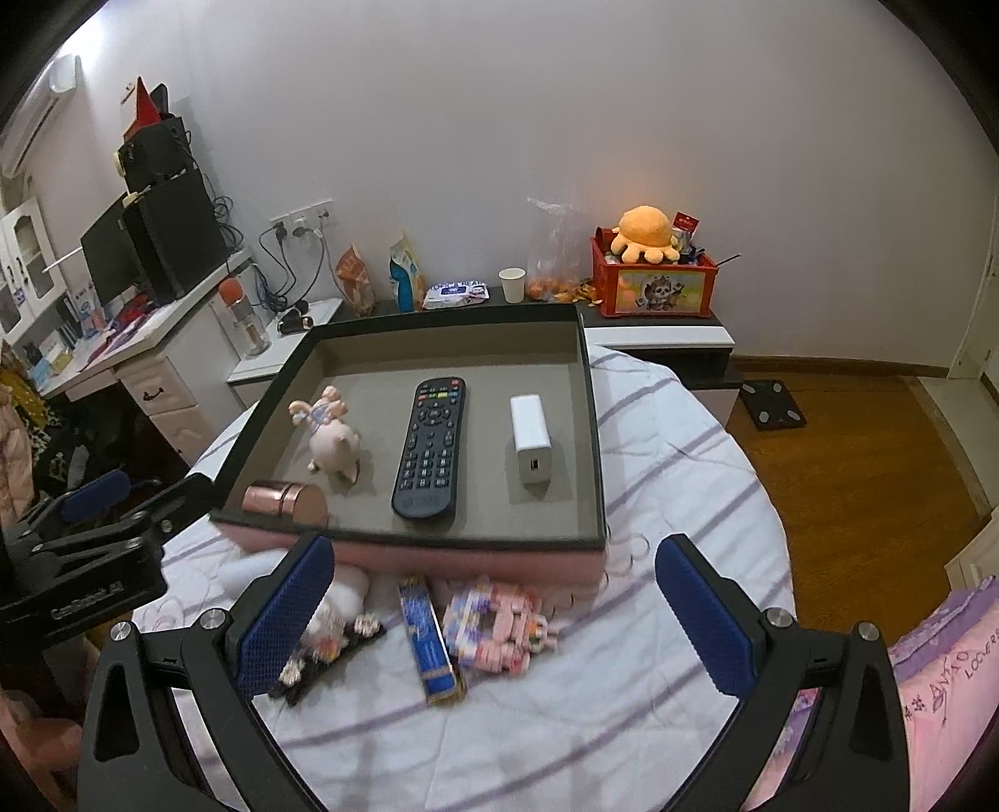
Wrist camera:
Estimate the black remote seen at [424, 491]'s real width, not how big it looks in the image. I'd put it at 1.7 inches.
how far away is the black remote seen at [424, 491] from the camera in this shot Approximately 10.1 inches.
